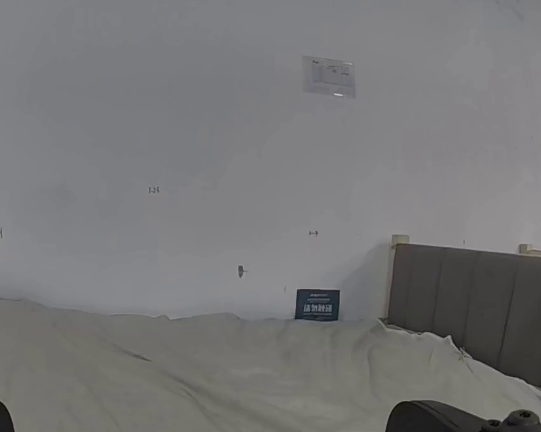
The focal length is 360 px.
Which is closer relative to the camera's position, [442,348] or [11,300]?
[442,348]

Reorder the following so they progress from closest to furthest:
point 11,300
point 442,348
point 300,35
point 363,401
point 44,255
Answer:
1. point 363,401
2. point 442,348
3. point 11,300
4. point 44,255
5. point 300,35

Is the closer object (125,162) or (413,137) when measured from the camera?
(125,162)

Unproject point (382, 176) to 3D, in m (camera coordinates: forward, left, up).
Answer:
(1.436, -0.458, 0.161)

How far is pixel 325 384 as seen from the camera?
27.85 inches

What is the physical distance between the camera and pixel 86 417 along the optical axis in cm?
47.0

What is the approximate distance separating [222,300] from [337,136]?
30.36 inches

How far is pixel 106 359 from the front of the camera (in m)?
0.714

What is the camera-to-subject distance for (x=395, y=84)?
146.7 cm

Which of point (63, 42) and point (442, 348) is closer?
point (442, 348)

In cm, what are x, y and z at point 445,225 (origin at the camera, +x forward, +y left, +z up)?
(148.5, -76.9, -3.6)

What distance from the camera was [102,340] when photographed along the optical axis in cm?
84.0

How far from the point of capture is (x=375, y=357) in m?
0.855

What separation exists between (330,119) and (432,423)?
1414 mm

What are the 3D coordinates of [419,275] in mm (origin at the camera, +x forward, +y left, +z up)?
(1144, -501, -189)

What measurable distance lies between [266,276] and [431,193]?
2.601ft

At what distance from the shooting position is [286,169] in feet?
4.480

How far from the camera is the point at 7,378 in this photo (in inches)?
20.31

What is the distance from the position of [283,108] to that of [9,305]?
1.245 metres

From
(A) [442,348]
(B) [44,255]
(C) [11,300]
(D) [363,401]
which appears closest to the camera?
(D) [363,401]

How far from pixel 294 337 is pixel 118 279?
0.669 meters

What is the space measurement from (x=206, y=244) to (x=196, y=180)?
0.239m

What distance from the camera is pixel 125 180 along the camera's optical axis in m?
1.247
